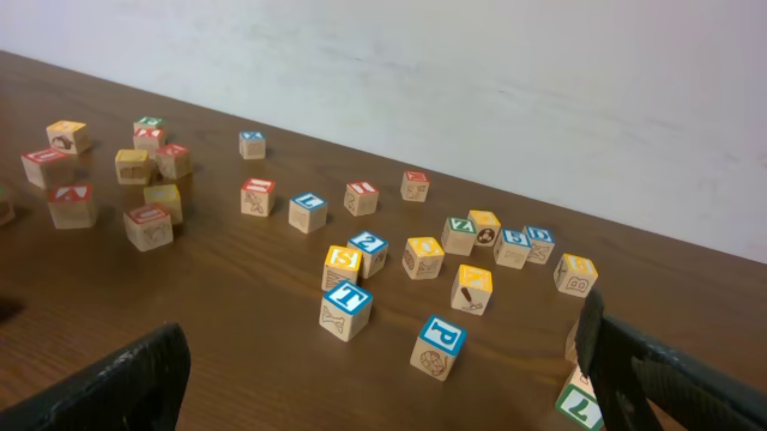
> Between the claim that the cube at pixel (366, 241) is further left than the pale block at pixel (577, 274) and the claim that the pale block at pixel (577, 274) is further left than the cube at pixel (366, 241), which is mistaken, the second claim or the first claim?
The second claim
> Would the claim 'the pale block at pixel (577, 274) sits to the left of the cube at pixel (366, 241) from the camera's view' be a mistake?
Yes
